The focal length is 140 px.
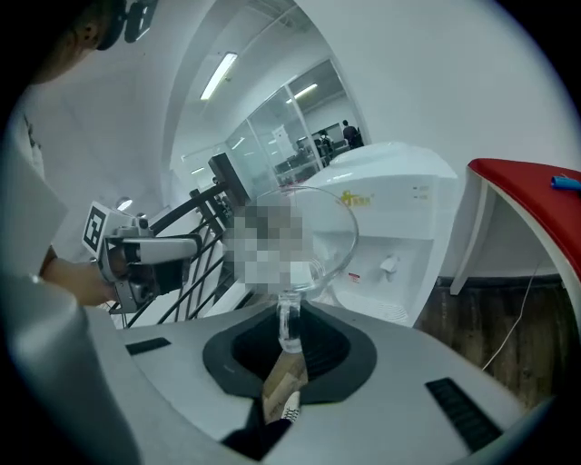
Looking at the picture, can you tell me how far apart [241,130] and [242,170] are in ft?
3.618

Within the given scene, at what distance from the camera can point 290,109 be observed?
2.083 metres

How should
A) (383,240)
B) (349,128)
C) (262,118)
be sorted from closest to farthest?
1. (383,240)
2. (262,118)
3. (349,128)

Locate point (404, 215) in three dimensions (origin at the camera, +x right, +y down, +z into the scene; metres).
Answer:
(0.156, -0.025, 0.160)

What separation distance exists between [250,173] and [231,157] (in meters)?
0.749

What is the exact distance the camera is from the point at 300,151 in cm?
256.4

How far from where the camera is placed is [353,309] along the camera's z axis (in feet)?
1.273

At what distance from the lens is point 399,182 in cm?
14.1

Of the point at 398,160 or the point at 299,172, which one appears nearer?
the point at 398,160

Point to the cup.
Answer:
[333, 239]

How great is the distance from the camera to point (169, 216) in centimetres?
83.4

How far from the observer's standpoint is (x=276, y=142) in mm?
2660

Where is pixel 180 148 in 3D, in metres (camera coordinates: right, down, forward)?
(-2.646, -1.994, 2.376)

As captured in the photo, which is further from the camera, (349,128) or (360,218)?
(349,128)

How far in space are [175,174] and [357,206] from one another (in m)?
3.832

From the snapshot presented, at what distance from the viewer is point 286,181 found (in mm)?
3168

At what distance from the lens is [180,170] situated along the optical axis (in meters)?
2.527

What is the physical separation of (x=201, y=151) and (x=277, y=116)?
6.911 feet
